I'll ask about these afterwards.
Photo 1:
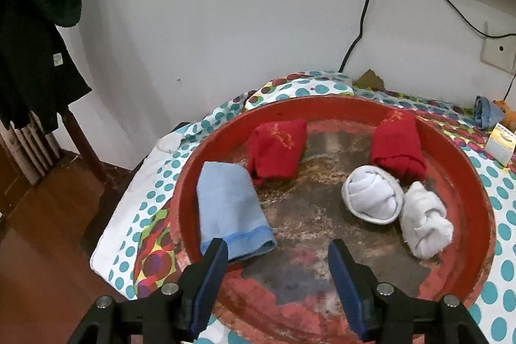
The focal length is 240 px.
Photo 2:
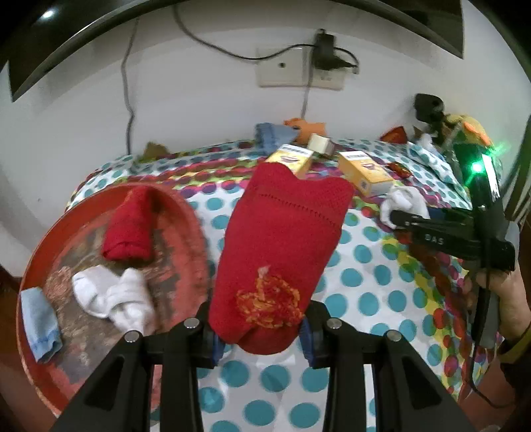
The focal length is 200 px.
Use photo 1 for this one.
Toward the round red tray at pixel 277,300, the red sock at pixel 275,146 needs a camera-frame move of 2 millimetres right, 129 millimetres down and 69 millimetres back.
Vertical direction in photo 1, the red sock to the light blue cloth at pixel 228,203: down.
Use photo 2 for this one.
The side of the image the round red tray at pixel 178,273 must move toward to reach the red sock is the right.
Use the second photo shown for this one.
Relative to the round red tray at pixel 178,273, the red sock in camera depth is closer.
